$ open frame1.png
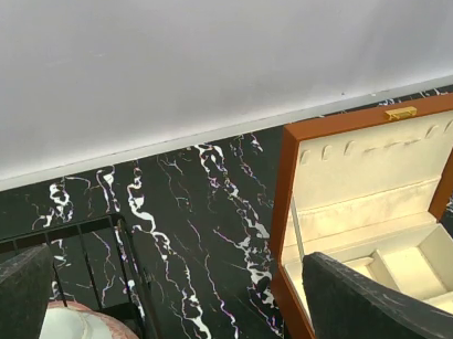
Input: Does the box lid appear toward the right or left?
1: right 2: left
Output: 1
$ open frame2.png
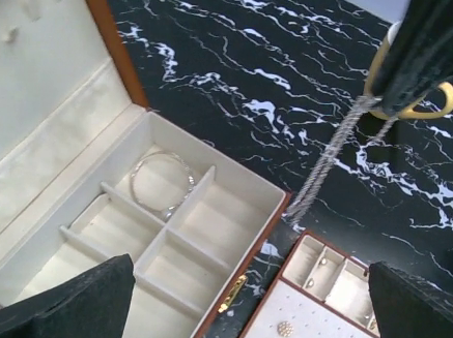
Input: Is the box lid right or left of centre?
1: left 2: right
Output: 1
